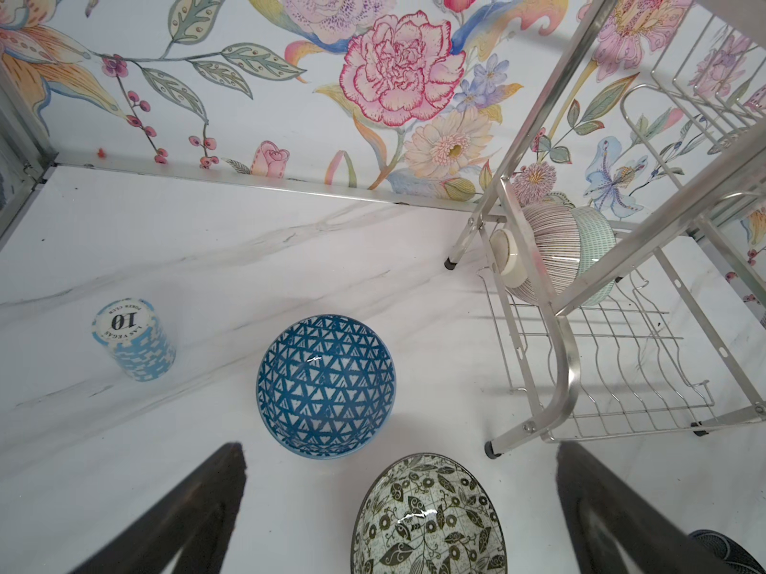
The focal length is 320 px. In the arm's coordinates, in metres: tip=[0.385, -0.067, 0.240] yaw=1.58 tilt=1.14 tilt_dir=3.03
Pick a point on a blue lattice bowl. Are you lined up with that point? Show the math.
Blue lattice bowl: pixel (327, 375)
Where the gripper would land if it went straight down: (331, 516)
Offset right in the picture ≈ -0.019 m
Offset up in the picture ≈ 0.110 m
Picture right, in the arm's axes = (cos(yaw), sin(yaw)) = (cos(1.58), sin(1.58)) = (-0.009, 1.000)
Picture up, in the arm's axes = (-sin(yaw), cos(yaw)) = (-1.000, -0.009)
Move = offset right × picture right + offset up × picture up = -0.019 × (-0.009, 1.000) + 0.110 × (-1.000, -0.009) = (-0.110, -0.020) m
Goal = tip + move = (0.385, -0.067) + (-0.110, -0.020) = (0.275, -0.087) m
Length of the move = √((-0.110)² + (-0.020)²) = 0.112 m
Lined up (within 0.02 m)? 0.112 ≥ 0.02, so no
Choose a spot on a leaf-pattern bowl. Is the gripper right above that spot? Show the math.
Leaf-pattern bowl: pixel (426, 524)
Where the gripper would land if it went straight down: (331, 516)
Offset right in the picture ≈ 0.081 m
Offset up in the picture ≈ -0.005 m
Picture right, in the arm's axes = (cos(yaw), sin(yaw)) = (cos(1.58), sin(1.58)) = (-0.009, 1.000)
Picture up, in the arm's axes = (-sin(yaw), cos(yaw)) = (-1.000, -0.009)
Move = offset right × picture right + offset up × picture up = 0.081 × (-0.009, 1.000) + (-0.005) × (-1.000, -0.009) = (0.004, 0.081) m
Goal = tip + move = (0.385, -0.067) + (0.004, 0.081) = (0.389, 0.014) m
Length of the move = √(0.004² + 0.081²) = 0.081 m
Lined up (within 0.02 m)? 0.081 ≥ 0.02, so no
